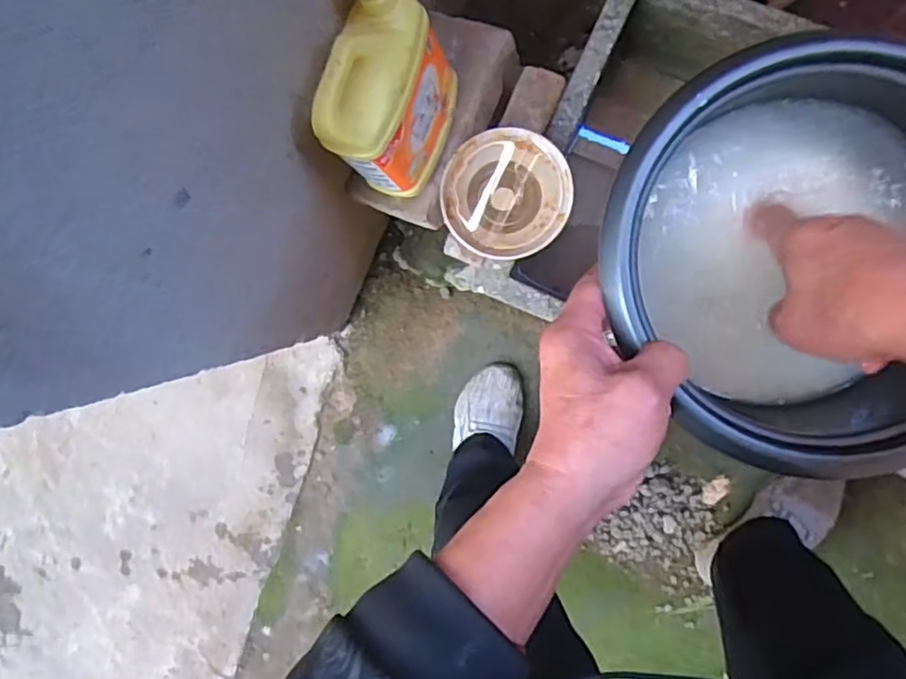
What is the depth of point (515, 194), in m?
0.704
